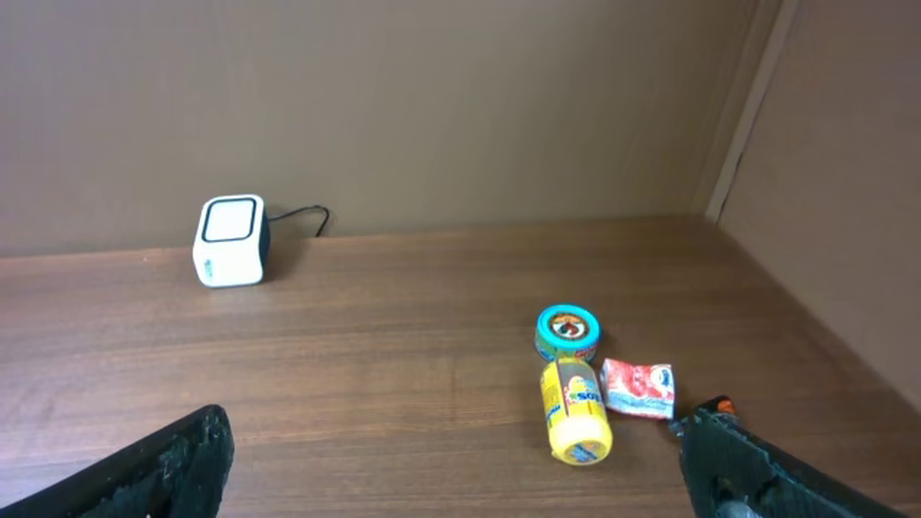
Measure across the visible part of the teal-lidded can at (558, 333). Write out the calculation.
Physical size ≈ 7.5 cm
Edge pixels: (536, 333), (600, 333)
Size in pixels = 600 - 536 = 64 px
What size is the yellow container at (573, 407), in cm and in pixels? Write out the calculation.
Physical size ≈ 9.8 cm
Edge pixels: (565, 358), (585, 463)
Size in pixels = √((585 - 565)² + (463 - 358)²) = 107 px
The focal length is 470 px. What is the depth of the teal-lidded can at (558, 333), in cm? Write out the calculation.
Depth = focal length · physical size / size in pixels = 470 · 7.5 / 64 = 55.1 cm
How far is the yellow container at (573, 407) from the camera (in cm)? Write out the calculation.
Depth = focal length · physical size / size in pixels = 470 · 9.8 / 107 = 43.0 cm
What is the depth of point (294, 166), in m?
0.72
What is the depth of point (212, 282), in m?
0.66
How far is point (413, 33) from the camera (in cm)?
62.9
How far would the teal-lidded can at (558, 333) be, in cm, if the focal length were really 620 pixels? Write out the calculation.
Depth = focal length · physical size / size in pixels = 620 · 7.5 / 64 = 72.7 cm
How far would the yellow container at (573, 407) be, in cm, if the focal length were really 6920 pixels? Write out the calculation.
Depth = focal length · physical size / size in pixels = 6920 · 9.8 / 107 = 633.8 cm
